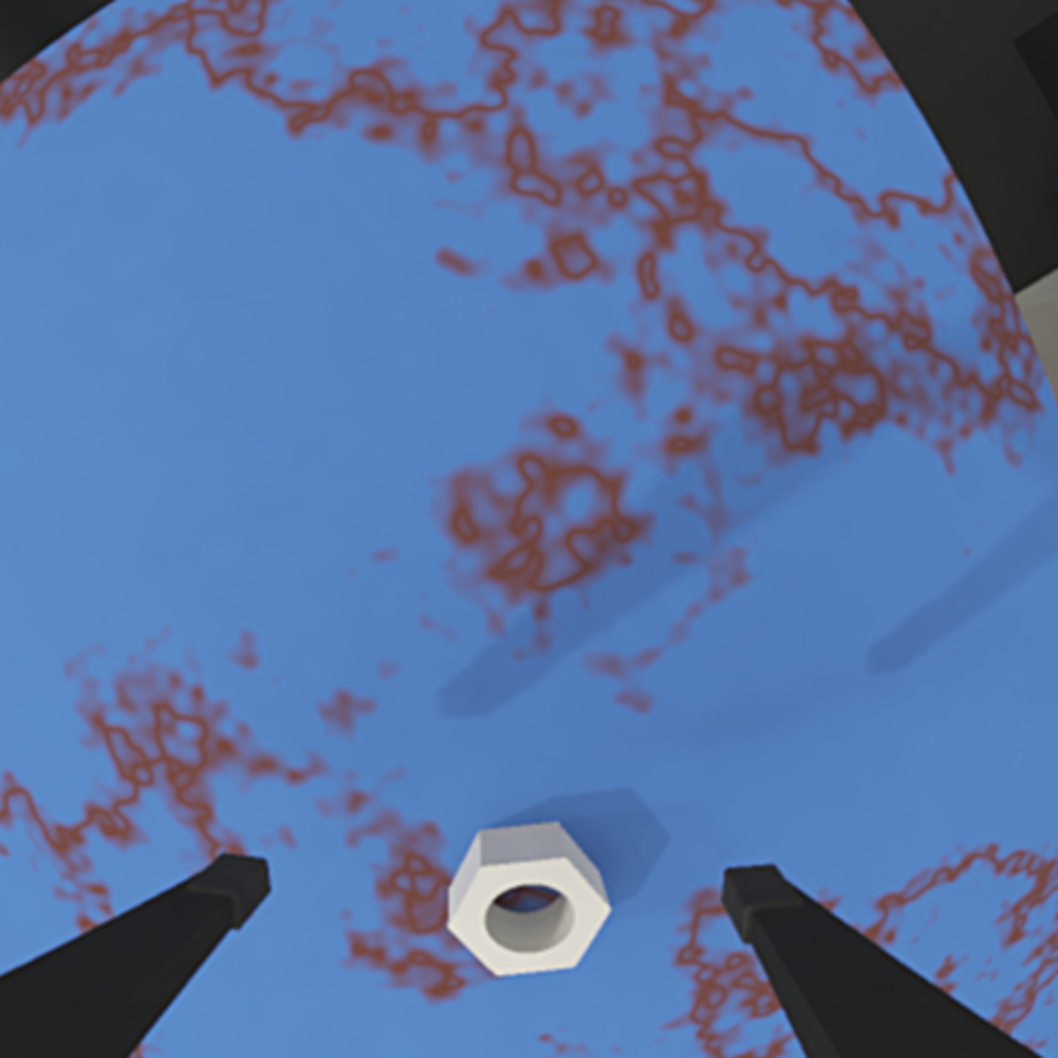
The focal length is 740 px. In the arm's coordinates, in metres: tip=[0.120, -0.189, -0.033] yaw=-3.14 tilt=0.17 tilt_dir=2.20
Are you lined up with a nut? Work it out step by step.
Nut: at (537, 928)
Where the gripper would land: (485, 783)
Error right in the picture ~ 0.011 m
Error up in the picture ~ -0.038 m
Picture right, in the arm's axes = (cos(yaw), sin(yaw)) = (cos(-3.14), sin(-3.14)) = (-1.000, -0.002)
Picture up, in the arm's axes = (-sin(yaw), cos(yaw)) = (0.002, -1.000)
Move = error right * picture right + error up * picture up = 0.011 * (-1.000, -0.002) + (-0.038) * (0.002, -1.000) = (-0.011, 0.038) m
Target = tip + move = (0.120, -0.189) + (-0.011, 0.038) = (0.109, -0.151) m
Length of the move = sqrt((-0.011)**2 + 0.038**2) = 0.040 m
Lined up (within 0.02 m)? 0.040 >= 0.02, so no
